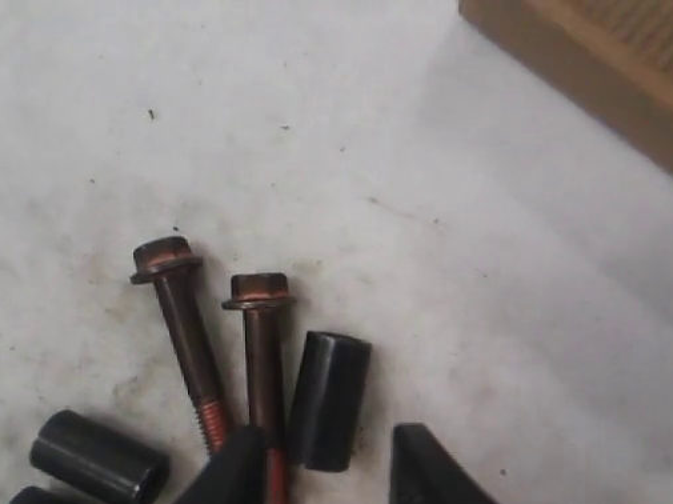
Prompt: Hey, how wide's the sleeve seen at (329,398)?
Response: The sleeve seen at (329,398) measures 1.7 centimeters across.

Prompt: Looking at this picture, how long is the sleeve seen at (329,398)?
Response: The real-world length of the sleeve seen at (329,398) comes to approximately 3.5 centimeters.

Prompt: How far does the loose bolt seen at (260,367) lie from the point of view of this shot?
Response: From the viewpoint of this photo, the loose bolt seen at (260,367) is 17.7 centimeters away.

Prompt: Taking depth into account, what's the distance between the loose bolt seen at (260,367) and the sleeve seen at (329,398)?
Response: distance from the loose bolt seen at (260,367) to the sleeve seen at (329,398) is roughly 2.2 centimeters

